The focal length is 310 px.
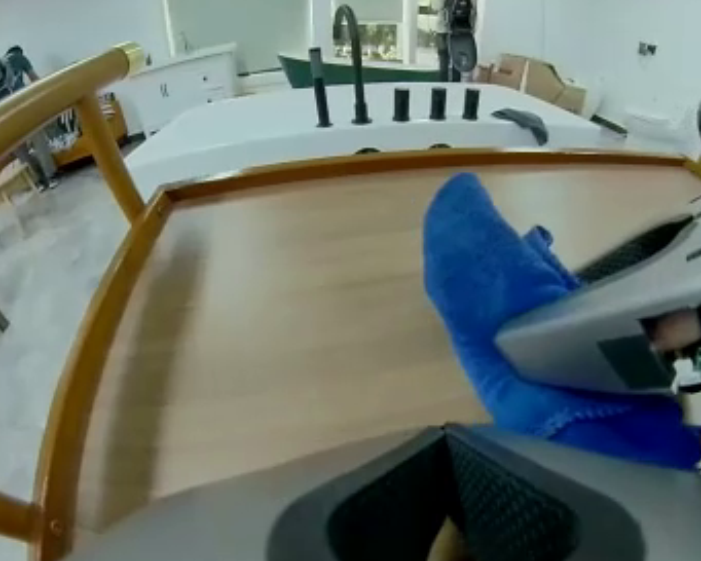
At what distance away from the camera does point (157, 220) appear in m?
0.257

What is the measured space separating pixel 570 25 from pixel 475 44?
4.498 feet

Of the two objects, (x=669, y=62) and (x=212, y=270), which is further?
(x=669, y=62)

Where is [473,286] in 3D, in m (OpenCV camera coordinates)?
(0.052, 0.003, 0.125)

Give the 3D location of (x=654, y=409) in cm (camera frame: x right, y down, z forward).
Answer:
(9.9, 4.7, 6.8)

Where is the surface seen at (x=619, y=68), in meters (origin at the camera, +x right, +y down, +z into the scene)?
(2.670, -2.318, 2.059)

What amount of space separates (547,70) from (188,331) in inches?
124.05

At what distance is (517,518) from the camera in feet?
0.203

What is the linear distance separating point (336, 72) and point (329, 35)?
59.29 inches

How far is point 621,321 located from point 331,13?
387.3 cm

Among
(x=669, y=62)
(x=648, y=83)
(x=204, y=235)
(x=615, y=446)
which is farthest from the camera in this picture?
(x=648, y=83)

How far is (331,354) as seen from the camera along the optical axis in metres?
0.158

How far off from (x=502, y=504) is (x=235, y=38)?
397.4 centimetres

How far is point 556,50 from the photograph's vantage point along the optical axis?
2704mm

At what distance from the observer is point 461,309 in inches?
5.13

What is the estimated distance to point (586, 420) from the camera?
78 millimetres

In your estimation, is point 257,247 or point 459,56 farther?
point 459,56

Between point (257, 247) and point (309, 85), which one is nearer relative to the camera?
point (257, 247)

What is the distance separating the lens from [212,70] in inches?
102.19

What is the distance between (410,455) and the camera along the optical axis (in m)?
0.087

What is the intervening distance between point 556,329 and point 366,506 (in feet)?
0.240

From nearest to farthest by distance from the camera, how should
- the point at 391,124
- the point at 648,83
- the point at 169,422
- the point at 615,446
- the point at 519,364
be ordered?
the point at 615,446 → the point at 519,364 → the point at 169,422 → the point at 391,124 → the point at 648,83

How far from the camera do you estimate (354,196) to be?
0.830 ft
